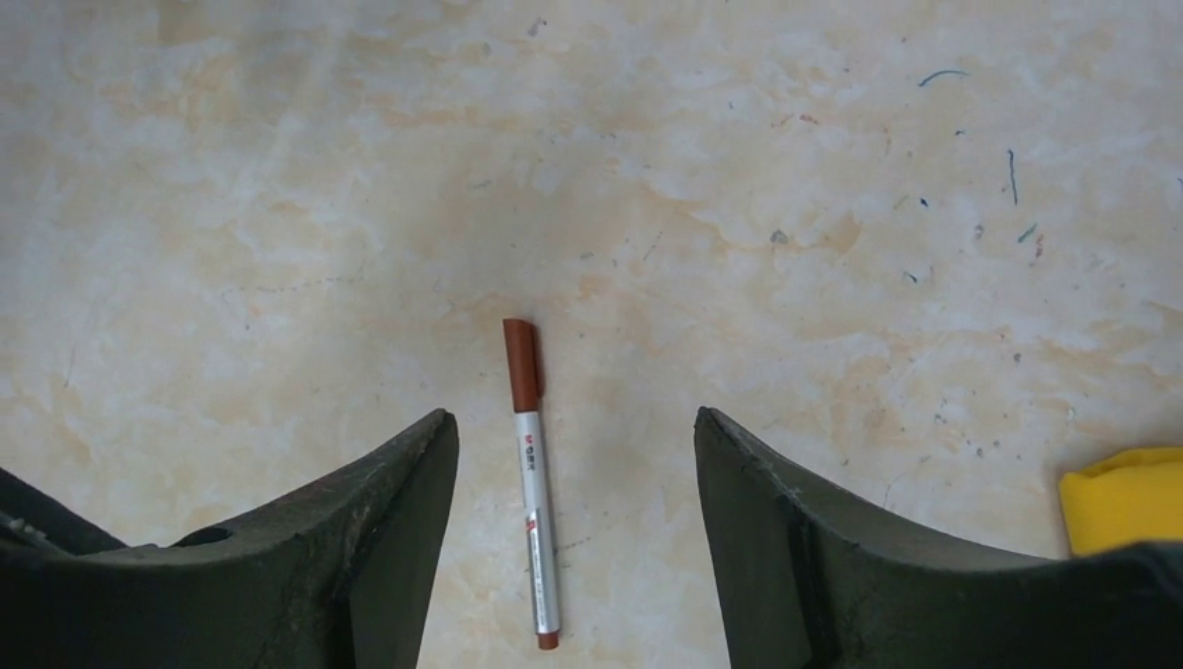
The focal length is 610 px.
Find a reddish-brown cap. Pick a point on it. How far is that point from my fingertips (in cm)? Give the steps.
Where the fingertips would meet: pixel (575, 422), depth ≈ 14.9 cm
Reddish-brown cap: pixel (521, 363), depth ≈ 26.3 cm
Ahead = object depth - fingertip depth = 26.3 - 14.9 = 11.4 cm
Right of the fingertips ≈ -2.7 cm
Down from the fingertips ≈ -1.0 cm
Distance = sqrt(ahead^2 + right^2 + down^2) = sqrt(11.4^2 + (-2.7)^2 + (-1.0)^2) = 11.8 cm
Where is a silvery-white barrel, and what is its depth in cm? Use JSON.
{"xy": [533, 481], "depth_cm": 25.9}
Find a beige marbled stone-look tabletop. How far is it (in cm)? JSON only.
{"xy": [279, 209], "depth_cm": 29.5}
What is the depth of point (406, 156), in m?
0.290
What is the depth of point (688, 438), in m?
0.262
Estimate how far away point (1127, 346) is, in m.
0.246
